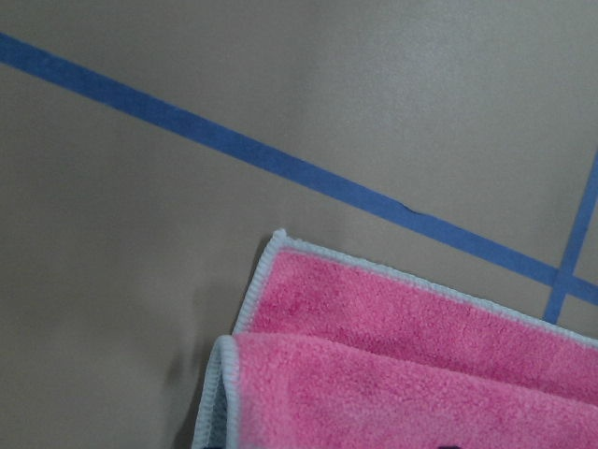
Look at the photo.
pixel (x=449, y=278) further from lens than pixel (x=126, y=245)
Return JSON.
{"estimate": true}
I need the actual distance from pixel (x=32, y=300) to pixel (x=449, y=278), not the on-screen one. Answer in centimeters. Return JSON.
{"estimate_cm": 18.2}
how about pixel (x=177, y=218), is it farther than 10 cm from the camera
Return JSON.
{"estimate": true}
